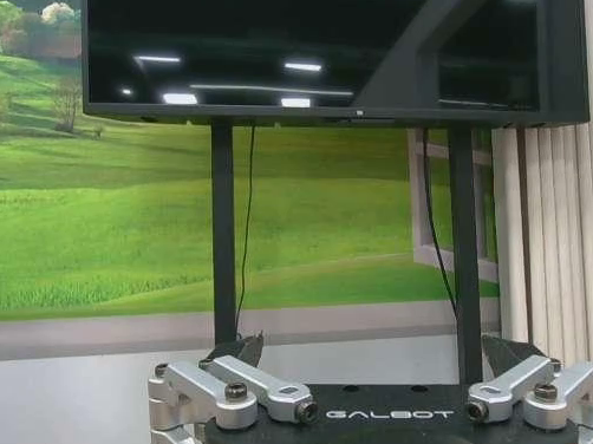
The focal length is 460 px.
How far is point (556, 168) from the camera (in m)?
1.027
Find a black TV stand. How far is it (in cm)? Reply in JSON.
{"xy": [460, 135], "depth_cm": 102.3}
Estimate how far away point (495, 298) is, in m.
1.139
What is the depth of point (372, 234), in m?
1.111
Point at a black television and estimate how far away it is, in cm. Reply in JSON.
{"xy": [423, 39], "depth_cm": 89.3}
